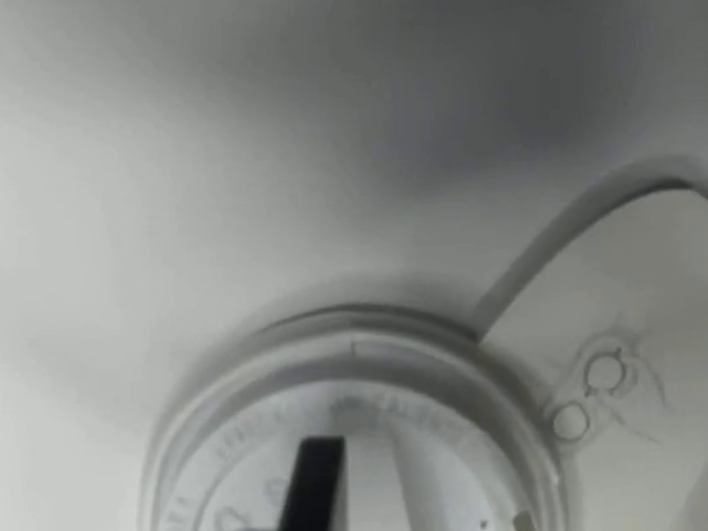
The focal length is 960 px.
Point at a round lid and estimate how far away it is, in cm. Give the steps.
Position in the image: (369, 376)
Edges: (161, 426), (564, 510)
Apparent size = √((564 − 161)² + (510 − 426)²) = 412 px
Physical size ≈ 8.9 cm
Depth = focal length × physical size / apparent size = 960 × 8.9 / 412 = 20.7 cm
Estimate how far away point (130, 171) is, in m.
0.186
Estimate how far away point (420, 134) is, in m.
0.191
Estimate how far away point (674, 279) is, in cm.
20.5
